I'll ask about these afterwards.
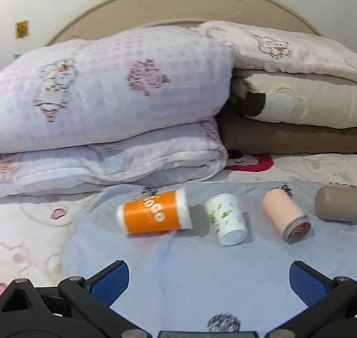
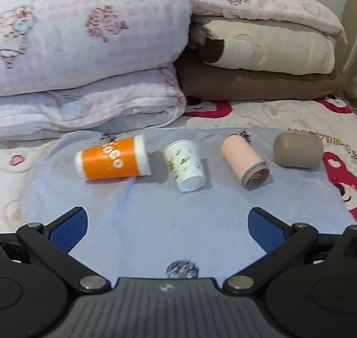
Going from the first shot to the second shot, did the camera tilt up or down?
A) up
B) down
B
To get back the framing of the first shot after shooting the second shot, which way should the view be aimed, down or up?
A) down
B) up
B
